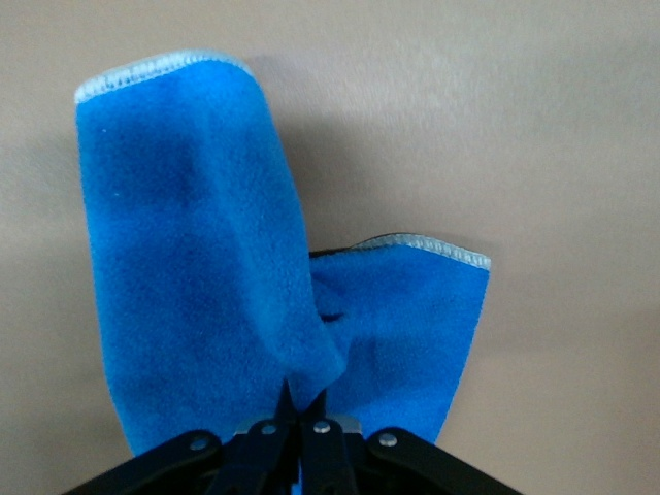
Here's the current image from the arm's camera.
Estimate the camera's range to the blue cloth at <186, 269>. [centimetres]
approx. 14.6 cm
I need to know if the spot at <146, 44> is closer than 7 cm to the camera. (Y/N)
N
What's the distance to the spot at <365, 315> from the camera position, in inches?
approx. 6.5 in
